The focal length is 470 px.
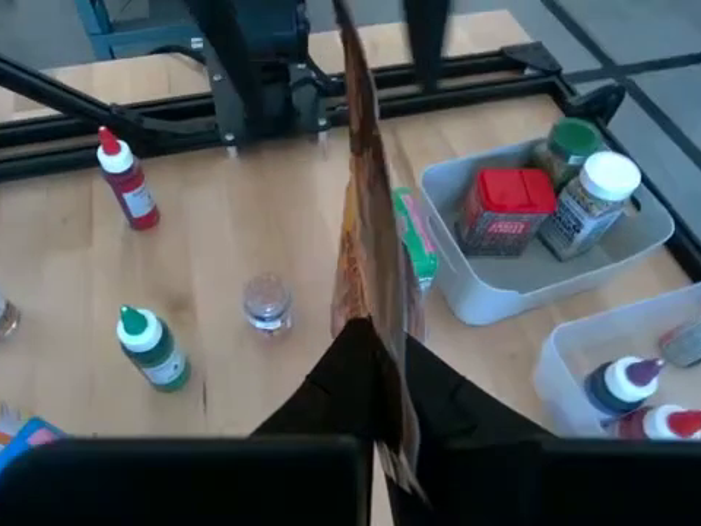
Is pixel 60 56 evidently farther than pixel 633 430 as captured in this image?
Yes

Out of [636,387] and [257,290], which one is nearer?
[636,387]

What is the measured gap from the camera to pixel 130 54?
66.75 inches

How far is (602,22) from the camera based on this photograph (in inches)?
89.26

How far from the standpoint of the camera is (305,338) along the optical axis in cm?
42.5

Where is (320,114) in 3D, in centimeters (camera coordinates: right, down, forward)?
(-3.5, -16.9, 54.0)

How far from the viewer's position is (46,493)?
34 millimetres

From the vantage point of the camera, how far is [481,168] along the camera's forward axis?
45.5 centimetres

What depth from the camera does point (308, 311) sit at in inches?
17.32

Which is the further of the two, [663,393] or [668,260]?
[668,260]

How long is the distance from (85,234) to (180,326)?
0.494 feet

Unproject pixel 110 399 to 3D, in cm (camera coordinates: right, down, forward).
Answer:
(-20.0, 11.4, 38.4)

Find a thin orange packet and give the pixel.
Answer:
[365, 250]

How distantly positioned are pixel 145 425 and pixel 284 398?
0.114 meters

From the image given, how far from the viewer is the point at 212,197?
19.81 inches

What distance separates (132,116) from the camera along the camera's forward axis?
491 millimetres

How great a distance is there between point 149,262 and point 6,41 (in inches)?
84.28

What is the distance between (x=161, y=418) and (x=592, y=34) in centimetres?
251.7
